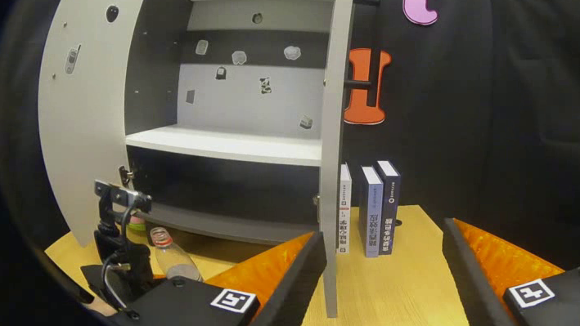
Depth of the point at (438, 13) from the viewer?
0.773 m

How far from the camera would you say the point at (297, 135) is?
0.805 m

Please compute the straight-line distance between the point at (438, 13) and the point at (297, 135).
0.812 m

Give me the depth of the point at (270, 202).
0.732 m

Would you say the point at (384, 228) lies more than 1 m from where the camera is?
Nope

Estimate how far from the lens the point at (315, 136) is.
0.803 m

